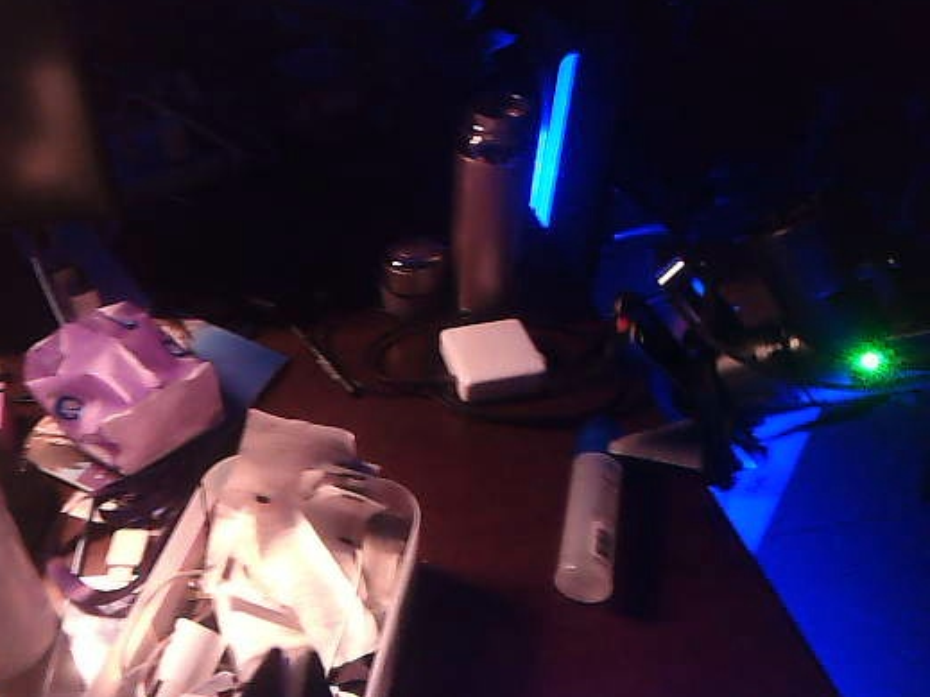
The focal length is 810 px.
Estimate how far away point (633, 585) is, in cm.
58.4
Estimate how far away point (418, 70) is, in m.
1.049
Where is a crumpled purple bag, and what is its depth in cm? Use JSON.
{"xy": [119, 382], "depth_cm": 63.3}
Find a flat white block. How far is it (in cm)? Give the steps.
Location: (495, 359)
Endpoints: (446, 370), (543, 353)
Size in the image = sqrt((543 - 446)**2 + (370 - 353)**2) = 98 px
Real size ~ 9.0 cm
Depth = focal length * real size / size in the image = 810 * 9.0 / 98 = 74.4 cm
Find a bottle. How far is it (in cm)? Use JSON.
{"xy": [588, 525], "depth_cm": 58.3}
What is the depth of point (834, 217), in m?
0.441
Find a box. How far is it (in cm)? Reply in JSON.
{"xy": [402, 576], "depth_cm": 50.5}
